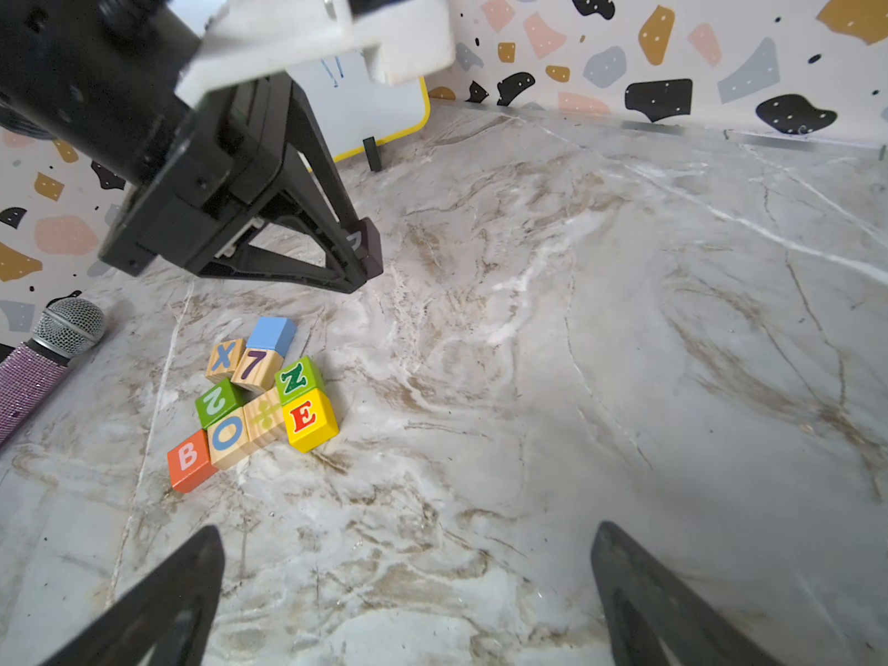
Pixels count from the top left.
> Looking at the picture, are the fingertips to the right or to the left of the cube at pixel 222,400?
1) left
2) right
2) right
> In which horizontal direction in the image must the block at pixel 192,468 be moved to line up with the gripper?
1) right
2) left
1) right
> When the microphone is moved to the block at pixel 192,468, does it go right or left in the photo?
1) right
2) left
1) right
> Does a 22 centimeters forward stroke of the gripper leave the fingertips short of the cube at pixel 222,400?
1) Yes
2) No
2) No
